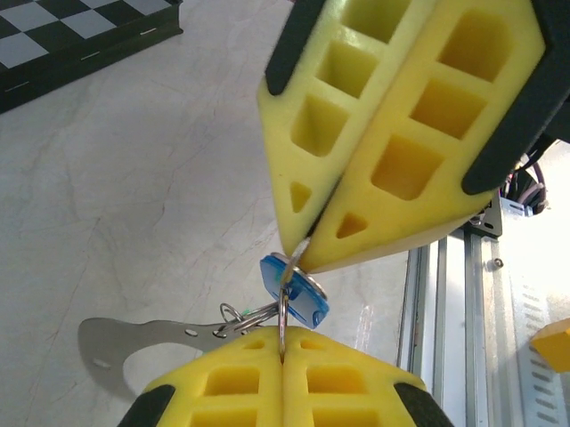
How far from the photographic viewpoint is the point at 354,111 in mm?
67

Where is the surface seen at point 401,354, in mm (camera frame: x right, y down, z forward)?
(102, 118, 293)

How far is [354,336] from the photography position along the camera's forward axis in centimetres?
29.2

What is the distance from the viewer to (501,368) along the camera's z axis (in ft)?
0.994

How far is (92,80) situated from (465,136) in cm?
42.5

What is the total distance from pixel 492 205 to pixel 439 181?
0.402 m

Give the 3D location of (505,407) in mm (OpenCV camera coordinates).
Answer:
(186, 160, 286)

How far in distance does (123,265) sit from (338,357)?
25.3cm

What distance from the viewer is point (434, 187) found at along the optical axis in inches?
2.49

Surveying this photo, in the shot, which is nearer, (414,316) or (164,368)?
(164,368)

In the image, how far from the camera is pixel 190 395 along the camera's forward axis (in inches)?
2.40

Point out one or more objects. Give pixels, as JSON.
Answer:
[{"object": "flat silvery plate", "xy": [134, 342]}, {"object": "blue-headed key", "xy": [295, 291]}]

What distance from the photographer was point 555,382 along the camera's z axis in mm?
308

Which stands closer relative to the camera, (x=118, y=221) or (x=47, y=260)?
(x=47, y=260)

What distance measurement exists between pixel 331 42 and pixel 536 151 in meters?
0.394

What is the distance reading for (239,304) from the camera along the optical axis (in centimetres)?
28.6

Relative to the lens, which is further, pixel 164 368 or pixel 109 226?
pixel 109 226

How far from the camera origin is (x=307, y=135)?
0.078 m
